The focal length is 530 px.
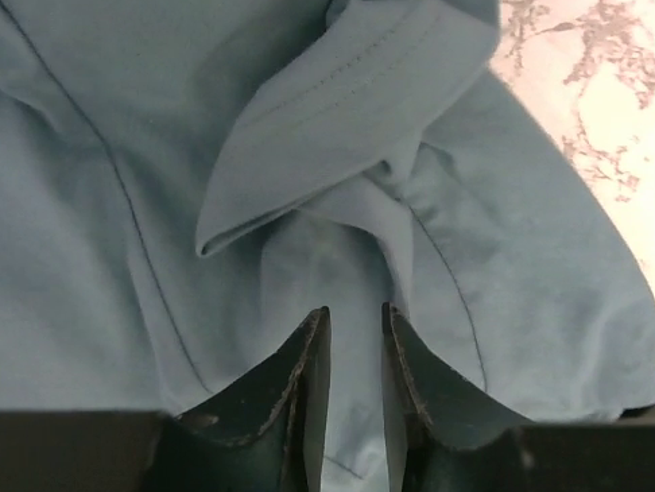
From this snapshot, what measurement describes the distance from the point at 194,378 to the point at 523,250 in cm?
12.9

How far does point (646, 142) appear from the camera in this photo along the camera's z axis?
0.204 m

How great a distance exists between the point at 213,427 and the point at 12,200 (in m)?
0.149

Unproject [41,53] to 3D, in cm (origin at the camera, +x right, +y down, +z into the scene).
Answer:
(-9.0, -6.1, 17.1)

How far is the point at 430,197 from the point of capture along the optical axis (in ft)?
0.630

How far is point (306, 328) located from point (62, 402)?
12.5 centimetres

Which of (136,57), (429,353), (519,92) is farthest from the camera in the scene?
(519,92)

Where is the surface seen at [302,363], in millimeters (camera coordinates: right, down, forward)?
(-5, 22, 101)

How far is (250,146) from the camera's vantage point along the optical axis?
178 millimetres

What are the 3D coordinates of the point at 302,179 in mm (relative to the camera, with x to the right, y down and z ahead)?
(-8, -22, 178)

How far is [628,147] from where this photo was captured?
0.204m

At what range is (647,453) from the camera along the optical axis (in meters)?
0.031

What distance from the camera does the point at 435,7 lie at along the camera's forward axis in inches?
7.02

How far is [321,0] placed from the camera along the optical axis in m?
0.178

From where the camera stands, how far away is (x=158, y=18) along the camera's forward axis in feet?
0.551

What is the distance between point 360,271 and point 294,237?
0.026 meters

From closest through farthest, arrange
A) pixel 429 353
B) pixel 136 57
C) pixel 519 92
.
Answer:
pixel 429 353, pixel 136 57, pixel 519 92

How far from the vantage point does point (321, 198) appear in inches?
7.13

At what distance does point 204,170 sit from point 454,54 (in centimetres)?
9.7

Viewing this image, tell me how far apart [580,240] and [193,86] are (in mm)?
151

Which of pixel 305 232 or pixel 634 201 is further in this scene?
pixel 634 201

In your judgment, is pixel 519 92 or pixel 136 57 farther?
pixel 519 92

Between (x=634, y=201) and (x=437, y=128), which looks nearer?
(x=437, y=128)
